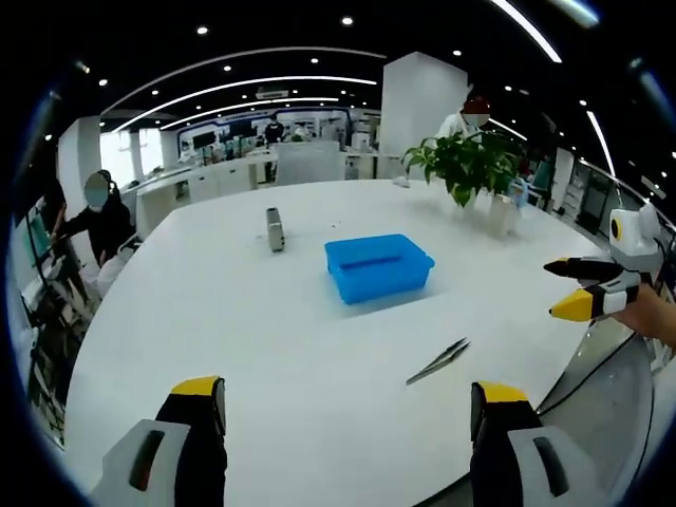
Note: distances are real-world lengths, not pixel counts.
The estimated distance from pixel (318, 342) to pixel (213, 202) is 89.3 centimetres.
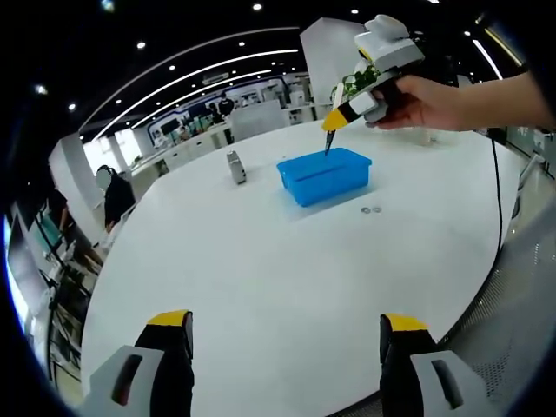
The estimated distance from pixel (350, 182) to pixel (229, 95) is 547.8 centimetres.
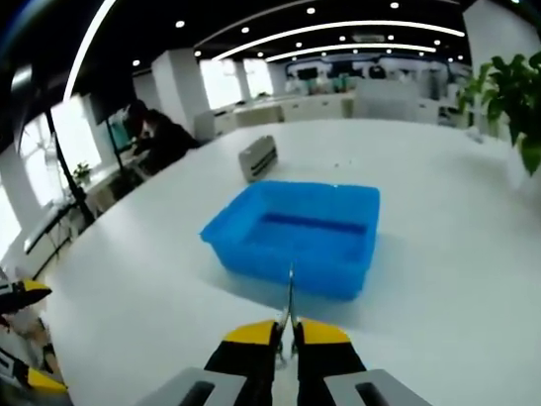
The estimated distance from pixel (429, 145) to pixel (287, 61) is 600.3 centimetres.
